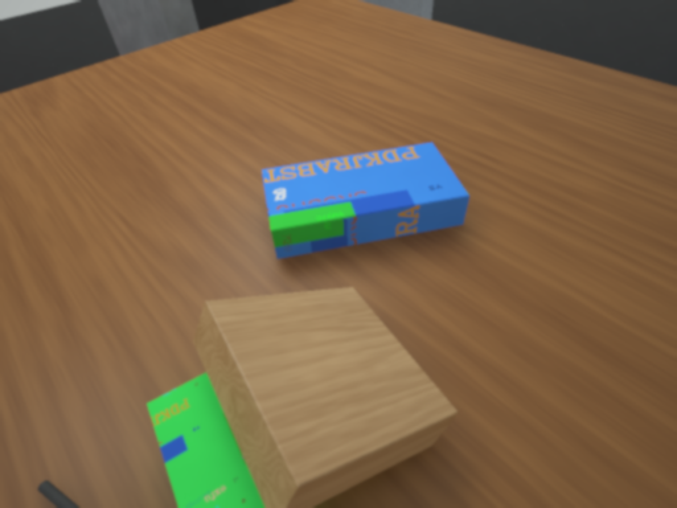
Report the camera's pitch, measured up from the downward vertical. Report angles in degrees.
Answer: 44°
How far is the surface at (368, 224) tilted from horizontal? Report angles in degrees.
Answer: 90°
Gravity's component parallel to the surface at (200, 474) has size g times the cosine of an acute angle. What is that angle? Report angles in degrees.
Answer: 90°
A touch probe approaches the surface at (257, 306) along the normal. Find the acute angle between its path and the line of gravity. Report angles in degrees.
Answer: 29°
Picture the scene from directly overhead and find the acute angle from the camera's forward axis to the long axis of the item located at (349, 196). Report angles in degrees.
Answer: 80°
